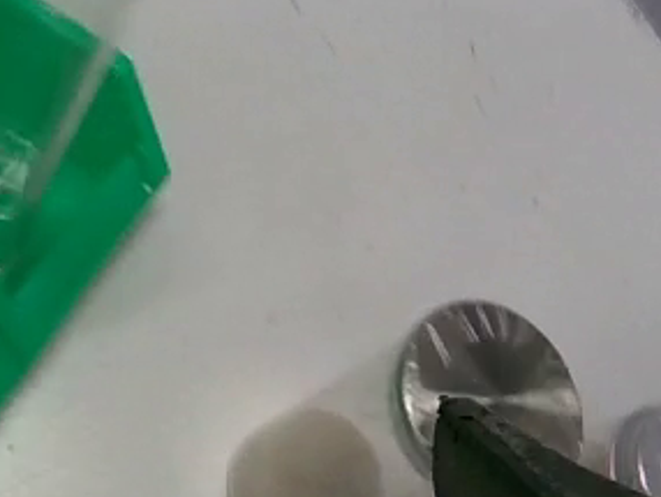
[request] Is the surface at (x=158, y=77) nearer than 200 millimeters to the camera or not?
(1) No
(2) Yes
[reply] (1) No
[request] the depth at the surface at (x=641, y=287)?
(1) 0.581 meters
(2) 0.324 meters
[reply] (1) 0.581 meters
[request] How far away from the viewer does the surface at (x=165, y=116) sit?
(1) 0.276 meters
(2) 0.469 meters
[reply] (2) 0.469 meters
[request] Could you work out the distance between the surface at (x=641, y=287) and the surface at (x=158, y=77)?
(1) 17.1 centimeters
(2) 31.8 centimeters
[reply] (2) 31.8 centimeters
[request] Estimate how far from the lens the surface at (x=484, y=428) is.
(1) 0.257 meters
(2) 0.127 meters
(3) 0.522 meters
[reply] (2) 0.127 meters
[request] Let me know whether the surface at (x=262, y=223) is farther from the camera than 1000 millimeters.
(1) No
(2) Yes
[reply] (1) No
